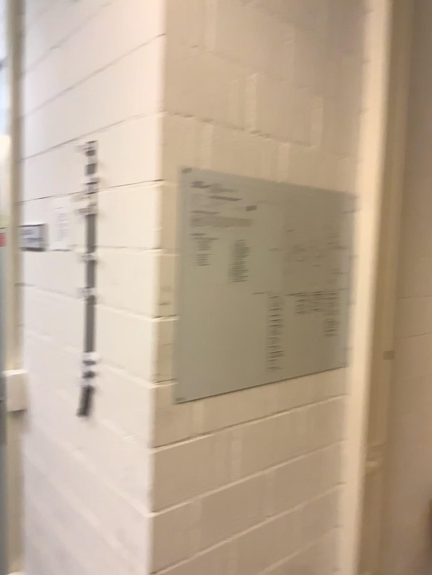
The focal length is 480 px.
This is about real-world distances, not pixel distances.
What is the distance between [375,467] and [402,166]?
0.95m

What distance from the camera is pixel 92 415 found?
4.53ft

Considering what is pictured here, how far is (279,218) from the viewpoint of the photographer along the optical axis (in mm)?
1210

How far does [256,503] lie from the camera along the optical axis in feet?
4.11

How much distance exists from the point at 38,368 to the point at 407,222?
4.64ft

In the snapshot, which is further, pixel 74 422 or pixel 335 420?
pixel 74 422

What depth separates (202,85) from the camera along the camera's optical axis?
1037 mm

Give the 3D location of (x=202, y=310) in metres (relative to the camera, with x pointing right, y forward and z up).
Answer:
(-0.03, 1.11, -0.07)

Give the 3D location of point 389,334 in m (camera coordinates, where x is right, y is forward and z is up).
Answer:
(0.54, 1.49, -0.17)

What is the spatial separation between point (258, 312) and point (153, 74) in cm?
62

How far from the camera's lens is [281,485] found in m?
1.31

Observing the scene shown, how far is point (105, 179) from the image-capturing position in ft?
3.90

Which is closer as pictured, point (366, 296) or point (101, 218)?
point (101, 218)

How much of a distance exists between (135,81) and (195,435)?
86cm

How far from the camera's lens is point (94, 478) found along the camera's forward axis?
1411mm

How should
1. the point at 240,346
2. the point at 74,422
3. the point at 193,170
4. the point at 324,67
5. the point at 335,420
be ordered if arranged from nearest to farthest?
the point at 193,170, the point at 240,346, the point at 324,67, the point at 335,420, the point at 74,422

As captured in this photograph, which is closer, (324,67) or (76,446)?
(324,67)

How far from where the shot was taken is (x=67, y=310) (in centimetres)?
155

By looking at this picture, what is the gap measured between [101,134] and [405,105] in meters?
0.90

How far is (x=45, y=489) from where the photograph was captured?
179cm

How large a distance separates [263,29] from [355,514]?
4.74ft

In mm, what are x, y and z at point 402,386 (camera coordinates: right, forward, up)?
(675, 1722, -379)

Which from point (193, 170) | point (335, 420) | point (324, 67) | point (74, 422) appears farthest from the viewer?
point (74, 422)
